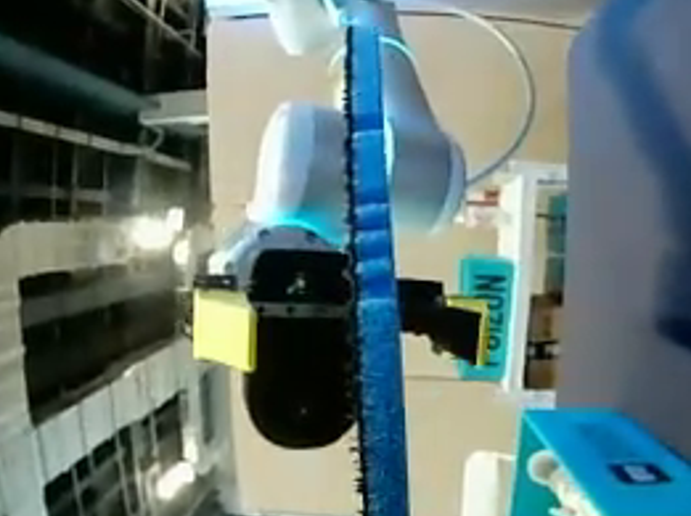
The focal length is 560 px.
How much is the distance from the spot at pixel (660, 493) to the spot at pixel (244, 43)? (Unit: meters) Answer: Around 2.217 m
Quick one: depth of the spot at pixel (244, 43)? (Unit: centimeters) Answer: Around 219.3 cm
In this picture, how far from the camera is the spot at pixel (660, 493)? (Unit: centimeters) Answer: Around 39.6 cm
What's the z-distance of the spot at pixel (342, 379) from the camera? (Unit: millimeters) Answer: Around 305 mm
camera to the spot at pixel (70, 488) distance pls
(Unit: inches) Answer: Around 216.4 in
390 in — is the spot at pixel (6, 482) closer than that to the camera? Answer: Yes
